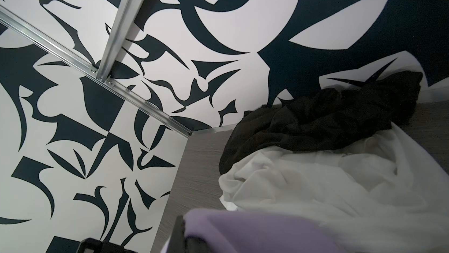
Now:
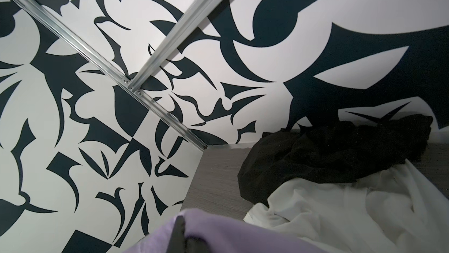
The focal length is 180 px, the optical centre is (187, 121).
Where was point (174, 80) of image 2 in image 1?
[143, 63]
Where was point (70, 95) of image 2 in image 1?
[30, 92]
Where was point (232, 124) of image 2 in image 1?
[212, 106]
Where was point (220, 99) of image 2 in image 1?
[194, 80]
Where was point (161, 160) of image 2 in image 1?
[144, 152]
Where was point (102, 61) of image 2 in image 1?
[62, 50]
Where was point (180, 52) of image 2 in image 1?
[141, 28]
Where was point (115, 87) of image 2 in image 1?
[82, 79]
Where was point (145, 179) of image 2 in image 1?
[127, 173]
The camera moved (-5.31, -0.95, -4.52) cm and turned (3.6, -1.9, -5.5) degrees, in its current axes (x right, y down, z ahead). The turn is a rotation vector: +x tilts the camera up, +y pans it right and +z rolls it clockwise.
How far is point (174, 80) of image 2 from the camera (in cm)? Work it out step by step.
In image 1: (143, 63)
Lens distortion: small
With the camera's turn undone = (143, 63) rotated by (-3.6, 1.9, 5.5) degrees = (155, 72)
Shift in x = 155 - 174 = -19 px
Pixels from centre = 155 - 187 = -32 px
Depth = (focal length × move right - pixels from centre × move ahead) / shift = (180 × (-5.31) - (-32) × (-4.52)) / (-19) = (-955.8 - 144.64) / (-19) = -1100.44 / (-19) = 57.9 cm
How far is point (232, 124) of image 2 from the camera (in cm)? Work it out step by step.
In image 1: (212, 106)
Lens distortion: small
With the camera's turn undone = (212, 106) rotated by (-3.6, 1.9, 5.5) degrees = (219, 120)
Shift in x = 219 - 232 = -13 px
Pixels from centre = 219 - 187 = 32 px
Depth = (focal length × move right - pixels from centre × move ahead) / shift = (180 × (-5.31) - 32 × (-4.52)) / (-13) = (-955.8 - (-144.64)) / (-13) = -811.16 / (-13) = 62.4 cm
